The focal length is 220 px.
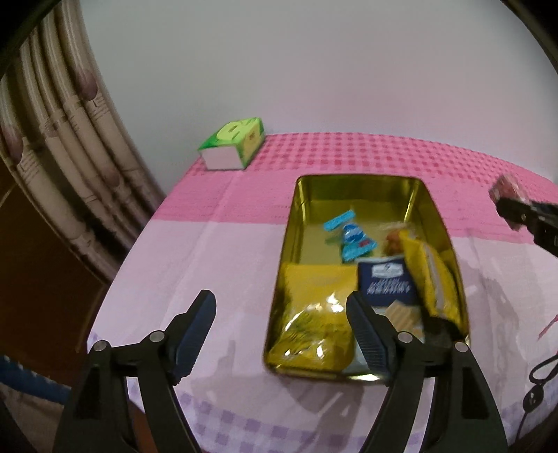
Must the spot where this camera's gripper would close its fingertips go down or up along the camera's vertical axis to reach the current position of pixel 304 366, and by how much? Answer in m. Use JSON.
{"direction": "down", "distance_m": 0.072}

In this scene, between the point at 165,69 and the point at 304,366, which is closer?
the point at 304,366

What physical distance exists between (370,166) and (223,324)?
342mm

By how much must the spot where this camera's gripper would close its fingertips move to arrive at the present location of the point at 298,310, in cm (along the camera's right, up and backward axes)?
(1.6, -2.7, -4.0)

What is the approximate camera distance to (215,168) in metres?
0.424

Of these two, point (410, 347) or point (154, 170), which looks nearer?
point (410, 347)

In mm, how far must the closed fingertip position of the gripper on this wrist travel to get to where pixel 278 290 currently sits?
53

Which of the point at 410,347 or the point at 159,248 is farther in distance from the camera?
the point at 159,248

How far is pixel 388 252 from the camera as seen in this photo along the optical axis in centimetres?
23.3

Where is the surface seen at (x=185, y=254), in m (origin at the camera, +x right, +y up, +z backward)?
(-0.139, -0.027, -0.294)

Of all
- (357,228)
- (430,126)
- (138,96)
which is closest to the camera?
(357,228)

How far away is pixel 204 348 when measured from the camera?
0.200 m

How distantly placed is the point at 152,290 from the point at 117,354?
237 mm

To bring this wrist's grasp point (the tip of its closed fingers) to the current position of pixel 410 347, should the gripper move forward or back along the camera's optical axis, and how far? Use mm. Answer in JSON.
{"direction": "back", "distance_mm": 68}

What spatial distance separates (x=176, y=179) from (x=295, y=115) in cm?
49.9

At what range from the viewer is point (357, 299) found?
0.317 ft

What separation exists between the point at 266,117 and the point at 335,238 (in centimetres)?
37.0

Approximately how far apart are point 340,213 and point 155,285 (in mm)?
281

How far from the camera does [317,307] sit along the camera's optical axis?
0.168 m

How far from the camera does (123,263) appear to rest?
0.305 meters

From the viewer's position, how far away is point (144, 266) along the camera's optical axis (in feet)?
0.963

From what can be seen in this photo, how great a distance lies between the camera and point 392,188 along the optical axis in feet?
0.859

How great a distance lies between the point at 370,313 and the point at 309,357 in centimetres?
9.5

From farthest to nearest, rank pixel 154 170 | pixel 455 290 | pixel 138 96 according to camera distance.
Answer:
pixel 154 170, pixel 138 96, pixel 455 290

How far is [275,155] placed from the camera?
1.390 feet

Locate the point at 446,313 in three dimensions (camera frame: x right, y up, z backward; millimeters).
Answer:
(124, -58, -116)

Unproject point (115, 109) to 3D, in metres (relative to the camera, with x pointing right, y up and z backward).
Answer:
(-0.577, 0.445, -0.490)
